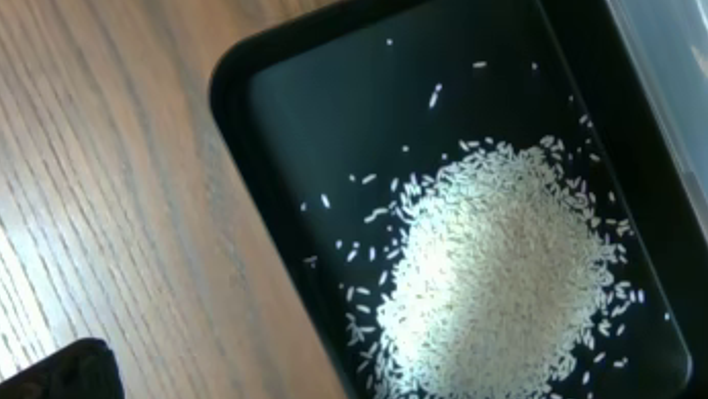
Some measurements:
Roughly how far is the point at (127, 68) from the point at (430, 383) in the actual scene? 202 mm
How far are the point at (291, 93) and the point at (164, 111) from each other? 56 mm
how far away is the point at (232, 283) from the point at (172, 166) 58 mm
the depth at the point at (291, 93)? 308 mm
